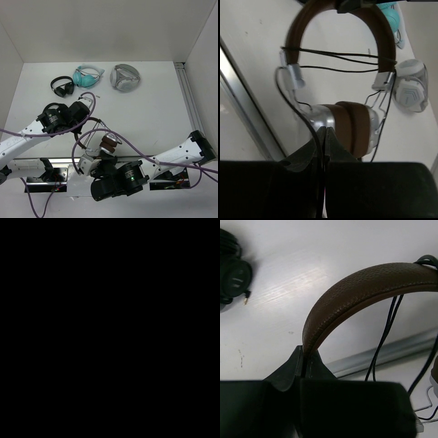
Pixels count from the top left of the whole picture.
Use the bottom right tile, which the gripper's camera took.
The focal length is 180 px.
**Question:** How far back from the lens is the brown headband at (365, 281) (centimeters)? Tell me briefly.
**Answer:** The z-distance from the camera to the brown headband at (365, 281) is 9.9 centimetres.

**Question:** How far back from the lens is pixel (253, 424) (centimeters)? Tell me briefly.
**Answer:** The z-distance from the camera to pixel (253, 424) is 3.2 centimetres.

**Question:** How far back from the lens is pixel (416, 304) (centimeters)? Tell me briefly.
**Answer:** The z-distance from the camera to pixel (416, 304) is 31.1 centimetres.

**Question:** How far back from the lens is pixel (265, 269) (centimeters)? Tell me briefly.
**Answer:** The z-distance from the camera to pixel (265, 269) is 30.7 centimetres.

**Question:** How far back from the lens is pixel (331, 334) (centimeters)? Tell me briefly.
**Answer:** The z-distance from the camera to pixel (331, 334) is 33.2 centimetres.

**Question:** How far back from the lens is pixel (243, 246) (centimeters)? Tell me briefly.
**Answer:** The z-distance from the camera to pixel (243, 246) is 29.9 centimetres.

